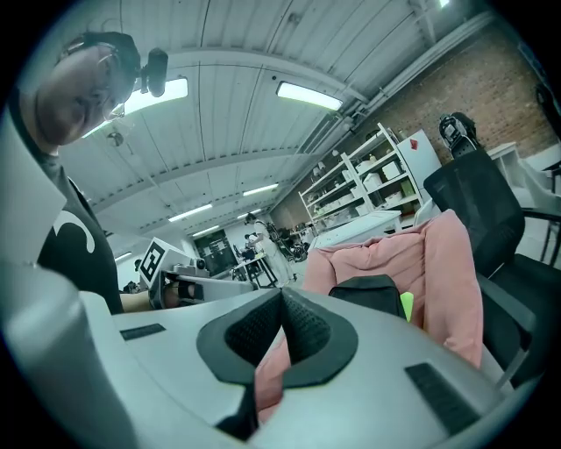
[request] What depth would a depth sensor at the camera report for the surface at 186,133? Give it in feet.
[reply] 5.1 ft.
[request] Next: the surface at 192,157 or the backpack at 373,294, which is closer to the camera?
[reply] The backpack at 373,294.
[request] What's the range from the camera to the surface at 252,149? Give it in feet.
[reply] 8.9 ft.
